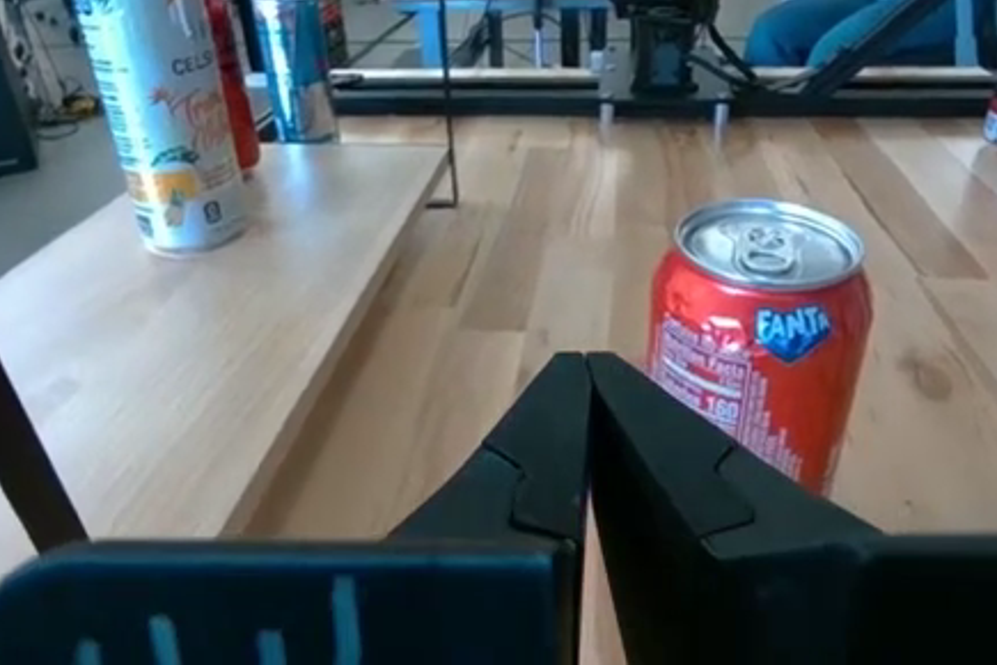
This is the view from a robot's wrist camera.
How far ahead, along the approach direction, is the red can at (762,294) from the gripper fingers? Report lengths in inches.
3.5 inches.
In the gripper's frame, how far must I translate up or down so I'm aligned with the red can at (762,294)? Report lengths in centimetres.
2.2 centimetres down.
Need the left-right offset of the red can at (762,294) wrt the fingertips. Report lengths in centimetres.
5.5 centimetres right.
